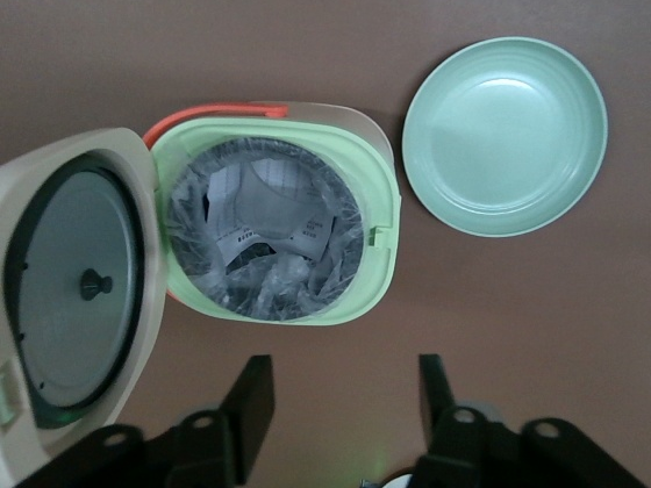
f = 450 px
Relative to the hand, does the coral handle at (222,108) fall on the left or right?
Left, as far as I can tell.
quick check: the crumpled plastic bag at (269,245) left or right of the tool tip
Left, that's it.
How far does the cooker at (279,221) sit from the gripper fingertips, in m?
0.205 metres away.
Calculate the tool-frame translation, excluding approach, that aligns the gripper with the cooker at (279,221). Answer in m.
The alignment correction needed for the cooker at (279,221) in the gripper's frame is 0.066 metres to the left and 0.020 metres up.
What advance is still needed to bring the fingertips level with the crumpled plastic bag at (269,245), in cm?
Still 19.5 centimetres.
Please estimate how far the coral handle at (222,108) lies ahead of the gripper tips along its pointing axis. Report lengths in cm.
It's 17.7 centimetres.
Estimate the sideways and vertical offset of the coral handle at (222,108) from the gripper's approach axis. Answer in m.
Shift 0.101 metres to the left and 0.104 metres up.
